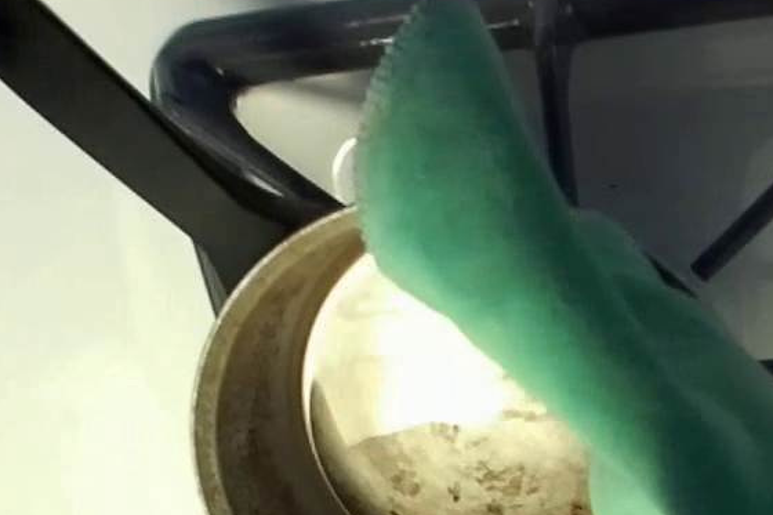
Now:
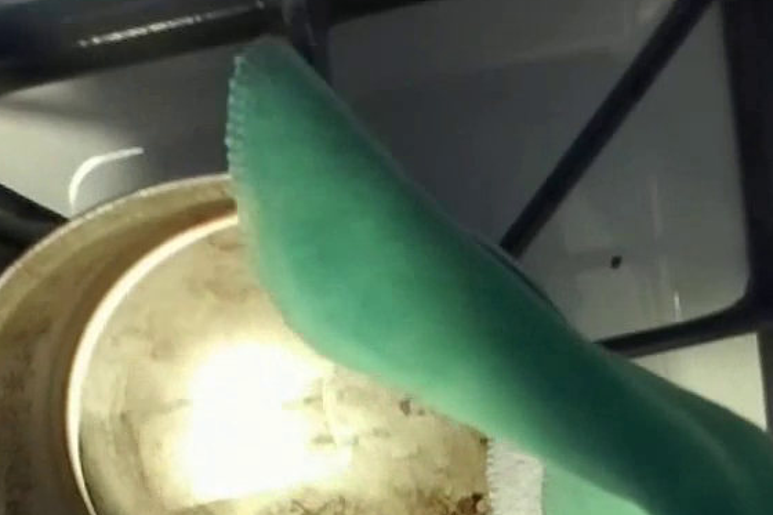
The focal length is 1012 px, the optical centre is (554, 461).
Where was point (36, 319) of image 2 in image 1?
[292, 283]
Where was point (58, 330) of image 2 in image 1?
[307, 292]
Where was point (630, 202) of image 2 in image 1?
out of view
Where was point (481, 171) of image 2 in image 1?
[692, 187]
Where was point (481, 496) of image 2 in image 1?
hidden
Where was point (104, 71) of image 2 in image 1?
[377, 66]
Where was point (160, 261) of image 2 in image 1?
hidden
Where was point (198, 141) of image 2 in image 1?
hidden
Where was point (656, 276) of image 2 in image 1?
out of view
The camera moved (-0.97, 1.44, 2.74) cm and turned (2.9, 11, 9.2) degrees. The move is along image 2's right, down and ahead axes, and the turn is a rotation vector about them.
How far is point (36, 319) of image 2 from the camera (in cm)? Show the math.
Same point in image 1: (292, 283)
Lens distortion: small
Corrected for the turn = (292, 283) rotated by (-2.9, -11, -9.2) degrees = (51, 387)
Disparity in y = 387 - 319 = 68 px
Pixels from centre = 387 - 461 = -74 px
Depth = (focal length × move down - pixels from centre × move ahead) / disparity = (1012 × 1.44 - (-74) × 2.74) / 68 = (1457.28 - (-202.76)) / 68 = 1660.04 / 68 = 24.4 cm
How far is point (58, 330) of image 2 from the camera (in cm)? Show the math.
Same point in image 1: (307, 292)
Lens distortion: small
Corrected for the turn = (307, 292) rotated by (-2.9, -11, -9.2) degrees = (69, 395)
Disparity in y = 395 - 330 = 65 px
Pixels from centre = 395 - 461 = -66 px
Depth = (focal length × move down - pixels from centre × move ahead) / disparity = (1012 × 1.44 - (-66) × 2.74) / 65 = (1457.28 - (-180.84)) / 65 = 1638.12 / 65 = 25.2 cm
